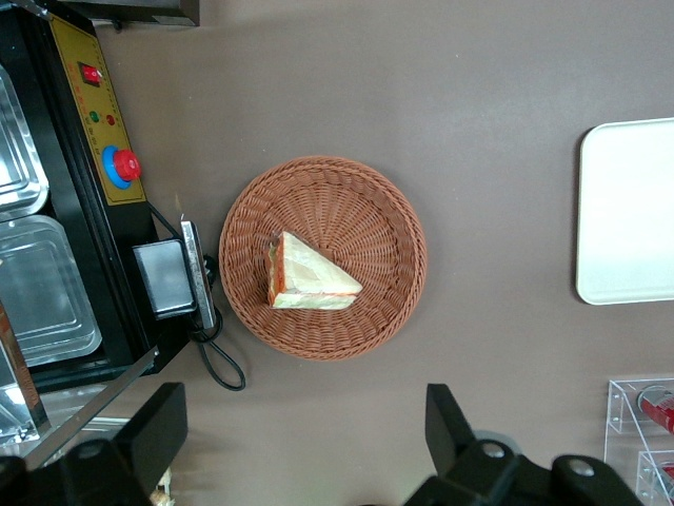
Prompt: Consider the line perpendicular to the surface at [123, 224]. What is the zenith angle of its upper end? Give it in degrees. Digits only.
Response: 88

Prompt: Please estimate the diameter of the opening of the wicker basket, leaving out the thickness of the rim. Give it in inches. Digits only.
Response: 10.8

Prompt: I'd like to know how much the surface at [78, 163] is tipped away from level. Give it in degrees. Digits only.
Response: 23

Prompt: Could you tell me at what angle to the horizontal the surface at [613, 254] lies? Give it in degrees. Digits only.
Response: 0

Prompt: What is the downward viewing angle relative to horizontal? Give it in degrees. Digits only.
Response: 79

